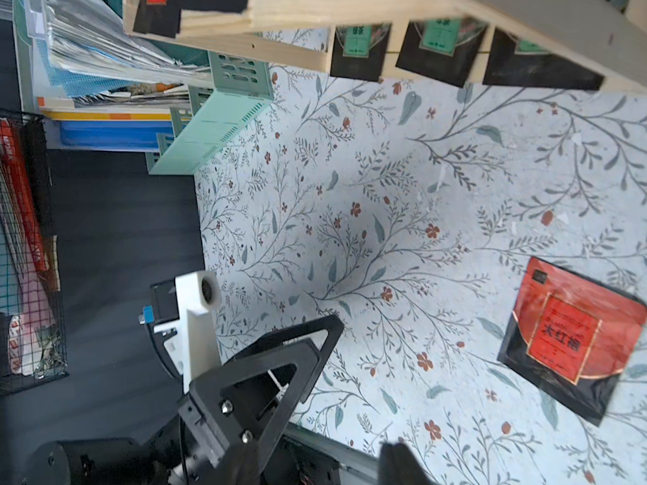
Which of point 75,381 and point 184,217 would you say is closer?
point 75,381

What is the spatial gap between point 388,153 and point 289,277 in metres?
0.240

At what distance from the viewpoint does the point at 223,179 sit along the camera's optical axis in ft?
2.360

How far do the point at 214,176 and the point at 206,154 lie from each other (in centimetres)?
4.4

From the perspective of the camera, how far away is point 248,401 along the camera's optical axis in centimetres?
25.9

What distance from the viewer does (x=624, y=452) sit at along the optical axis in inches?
10.76

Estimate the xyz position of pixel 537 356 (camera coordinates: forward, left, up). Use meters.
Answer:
(0.307, -0.164, -0.082)

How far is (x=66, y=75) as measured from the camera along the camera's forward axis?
0.493 m

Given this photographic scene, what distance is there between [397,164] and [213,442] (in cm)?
28.4

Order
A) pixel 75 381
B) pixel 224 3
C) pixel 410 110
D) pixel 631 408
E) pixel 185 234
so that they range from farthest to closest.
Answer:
pixel 185 234
pixel 75 381
pixel 410 110
pixel 631 408
pixel 224 3

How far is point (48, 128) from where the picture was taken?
616 mm

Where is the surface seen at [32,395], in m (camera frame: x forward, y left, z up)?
(0.647, 0.476, -0.232)

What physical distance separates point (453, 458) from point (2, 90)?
841mm

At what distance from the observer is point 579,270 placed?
284 millimetres

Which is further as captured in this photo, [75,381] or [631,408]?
[75,381]

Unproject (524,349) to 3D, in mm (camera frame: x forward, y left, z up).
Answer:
(317, -159, -79)

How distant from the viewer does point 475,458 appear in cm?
36.4

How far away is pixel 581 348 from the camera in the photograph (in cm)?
28.1

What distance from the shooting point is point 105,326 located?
0.722 metres

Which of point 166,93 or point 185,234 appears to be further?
point 185,234

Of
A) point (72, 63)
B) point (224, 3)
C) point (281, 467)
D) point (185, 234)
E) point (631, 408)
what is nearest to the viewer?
point (224, 3)

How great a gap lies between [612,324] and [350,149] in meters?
0.291

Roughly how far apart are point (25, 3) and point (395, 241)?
495 mm
